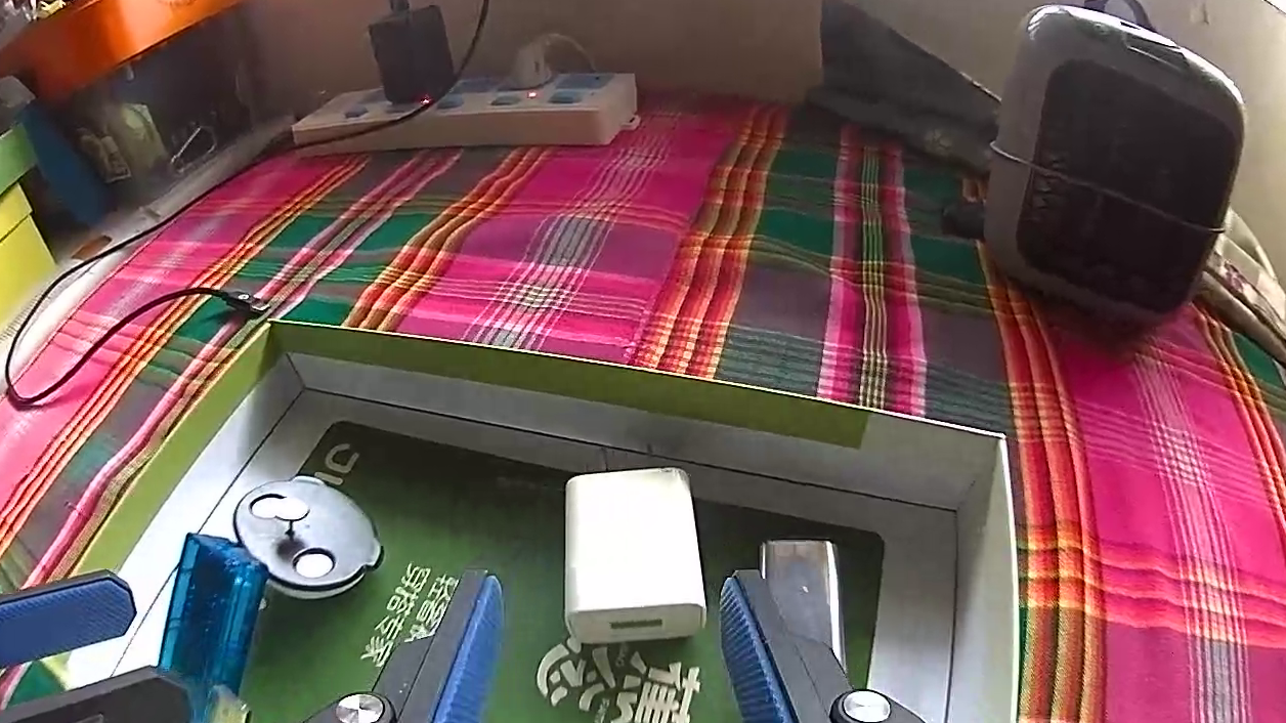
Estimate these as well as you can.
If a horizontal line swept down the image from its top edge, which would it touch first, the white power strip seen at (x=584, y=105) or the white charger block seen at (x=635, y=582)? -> the white power strip
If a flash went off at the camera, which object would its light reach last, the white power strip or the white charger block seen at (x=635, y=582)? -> the white power strip
